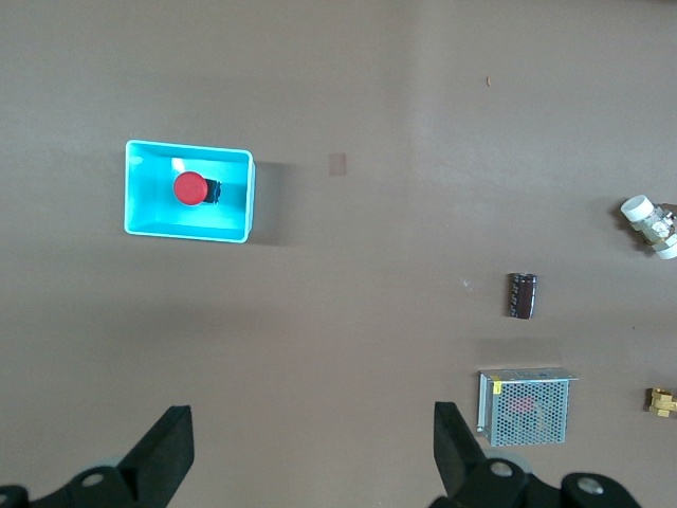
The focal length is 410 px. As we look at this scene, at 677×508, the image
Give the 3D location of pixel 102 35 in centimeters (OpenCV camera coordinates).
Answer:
(-30.4, -28.3, 51.5)

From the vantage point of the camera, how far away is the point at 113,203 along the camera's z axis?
1.785 ft

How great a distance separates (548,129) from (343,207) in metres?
0.304

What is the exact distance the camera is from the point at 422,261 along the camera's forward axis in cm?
57.7

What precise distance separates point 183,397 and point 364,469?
28.9 centimetres

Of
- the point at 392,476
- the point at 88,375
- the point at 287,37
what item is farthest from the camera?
the point at 392,476

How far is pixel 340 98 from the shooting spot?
541mm

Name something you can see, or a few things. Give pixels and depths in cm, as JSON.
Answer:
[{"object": "cyan box", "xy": [159, 212], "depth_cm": 54.3}]

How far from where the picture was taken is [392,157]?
0.556 m

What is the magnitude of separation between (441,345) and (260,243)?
297mm

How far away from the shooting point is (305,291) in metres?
0.573

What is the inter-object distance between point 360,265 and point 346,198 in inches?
3.70

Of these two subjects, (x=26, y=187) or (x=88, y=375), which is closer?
(x=26, y=187)

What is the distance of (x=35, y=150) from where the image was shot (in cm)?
52.9

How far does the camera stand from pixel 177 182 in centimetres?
46.3

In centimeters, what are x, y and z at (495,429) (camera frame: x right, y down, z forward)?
(22.1, 24.5, 58.5)

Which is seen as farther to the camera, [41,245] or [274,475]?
[274,475]

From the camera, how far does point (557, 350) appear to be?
607mm
